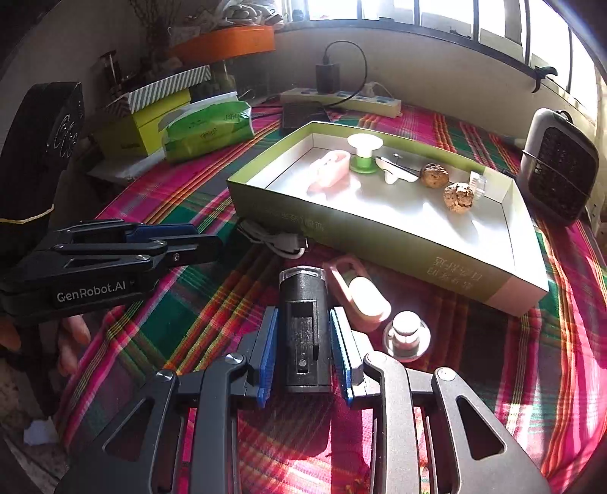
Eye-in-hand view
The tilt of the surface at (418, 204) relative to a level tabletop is 1°.
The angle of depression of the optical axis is 49°.
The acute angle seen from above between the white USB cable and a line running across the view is 26°.
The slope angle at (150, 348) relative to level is 0°.
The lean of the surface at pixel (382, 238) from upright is 0°.
